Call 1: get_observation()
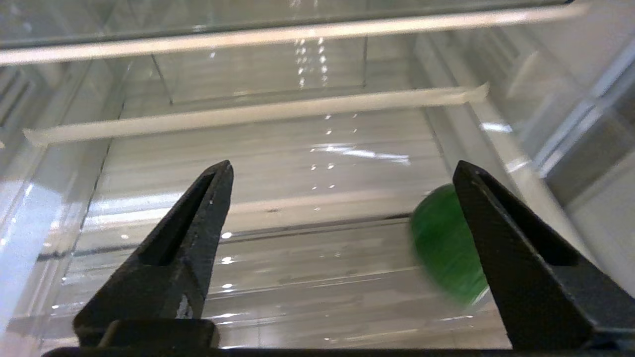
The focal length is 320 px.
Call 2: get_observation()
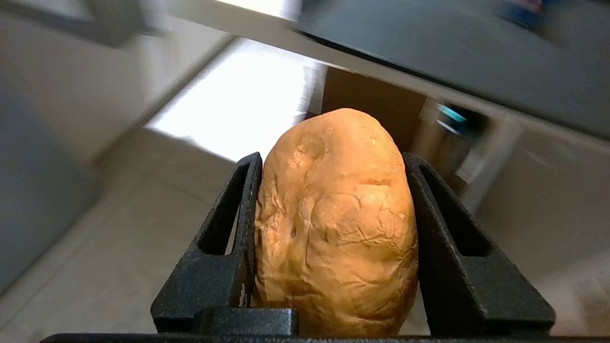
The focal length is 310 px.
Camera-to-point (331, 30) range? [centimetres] 35.5 centimeters
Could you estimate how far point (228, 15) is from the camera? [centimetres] 38.8 centimeters
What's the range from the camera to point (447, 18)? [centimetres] 38.5 centimeters
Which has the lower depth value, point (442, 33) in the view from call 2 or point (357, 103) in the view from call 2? point (442, 33) in the view from call 2
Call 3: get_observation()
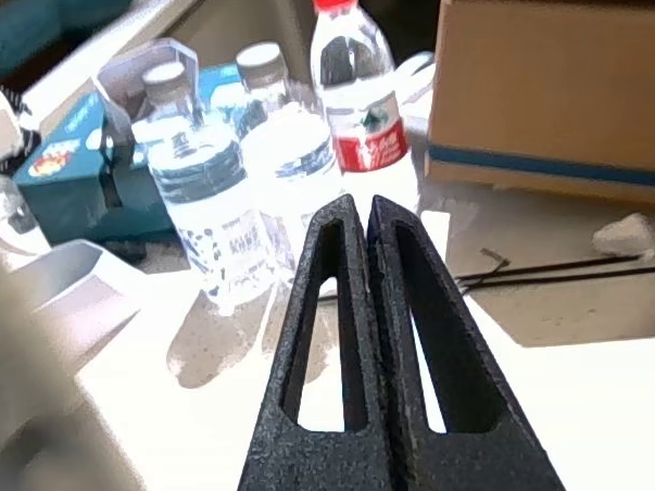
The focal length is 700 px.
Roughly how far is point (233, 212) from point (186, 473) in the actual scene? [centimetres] 20.4 centimeters
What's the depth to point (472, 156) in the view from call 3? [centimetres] 56.1 centimeters
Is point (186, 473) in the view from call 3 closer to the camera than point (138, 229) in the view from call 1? no
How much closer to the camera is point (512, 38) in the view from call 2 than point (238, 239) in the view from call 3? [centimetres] 21.0 centimeters
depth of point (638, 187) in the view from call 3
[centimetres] 55.0 centimeters
